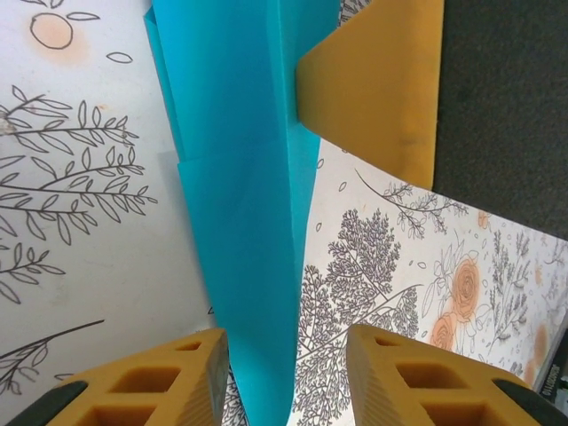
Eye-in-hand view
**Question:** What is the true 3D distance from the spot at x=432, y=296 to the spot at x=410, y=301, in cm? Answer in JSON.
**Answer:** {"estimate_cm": 2.3}

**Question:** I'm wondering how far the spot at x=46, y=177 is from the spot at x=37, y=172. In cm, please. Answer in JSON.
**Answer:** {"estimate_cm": 0.2}

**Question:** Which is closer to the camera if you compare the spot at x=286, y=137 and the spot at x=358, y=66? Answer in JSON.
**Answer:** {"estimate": "spot at x=358, y=66"}

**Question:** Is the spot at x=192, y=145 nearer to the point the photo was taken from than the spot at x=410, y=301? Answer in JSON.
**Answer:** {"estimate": true}

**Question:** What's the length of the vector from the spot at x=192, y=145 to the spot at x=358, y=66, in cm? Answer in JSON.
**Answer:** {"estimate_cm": 5.0}

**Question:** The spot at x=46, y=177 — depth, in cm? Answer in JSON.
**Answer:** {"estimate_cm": 7.9}

